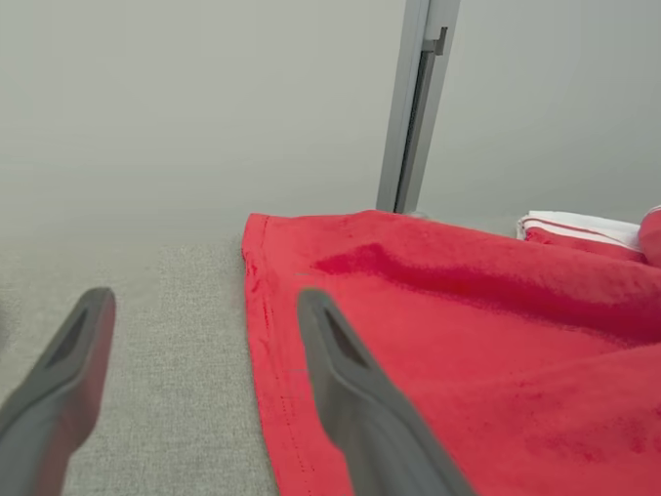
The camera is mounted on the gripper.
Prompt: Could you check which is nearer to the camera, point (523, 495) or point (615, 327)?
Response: Point (523, 495)

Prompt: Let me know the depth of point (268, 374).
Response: 24.6 cm

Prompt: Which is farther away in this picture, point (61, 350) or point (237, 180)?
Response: Point (237, 180)

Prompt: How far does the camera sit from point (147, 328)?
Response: 27.6 cm

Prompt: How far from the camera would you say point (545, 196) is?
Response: 83.0 cm

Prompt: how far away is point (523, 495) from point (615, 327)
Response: 13.6 cm

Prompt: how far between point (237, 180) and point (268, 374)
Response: 49.7 cm

